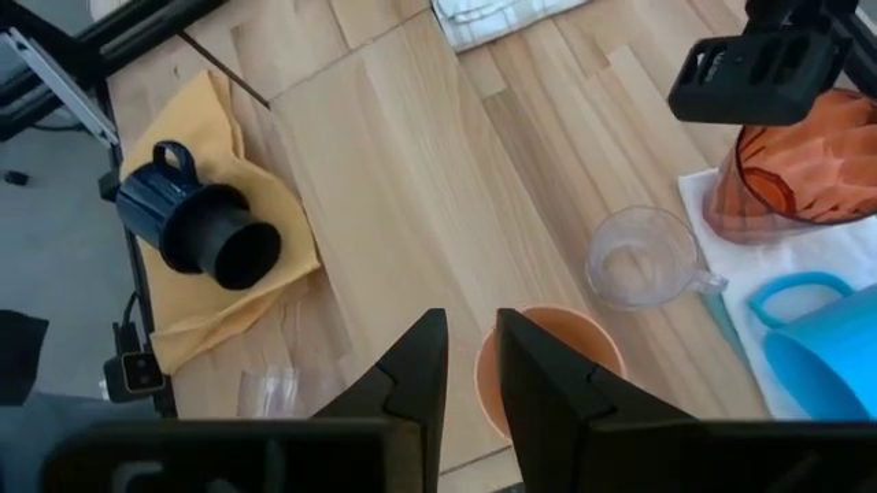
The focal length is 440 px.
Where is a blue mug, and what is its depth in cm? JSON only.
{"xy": [822, 348], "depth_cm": 26.9}
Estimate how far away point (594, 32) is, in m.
0.441
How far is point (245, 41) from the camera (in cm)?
55.9
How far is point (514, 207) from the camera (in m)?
0.381
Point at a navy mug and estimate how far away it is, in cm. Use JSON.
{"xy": [199, 226], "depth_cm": 42.3}
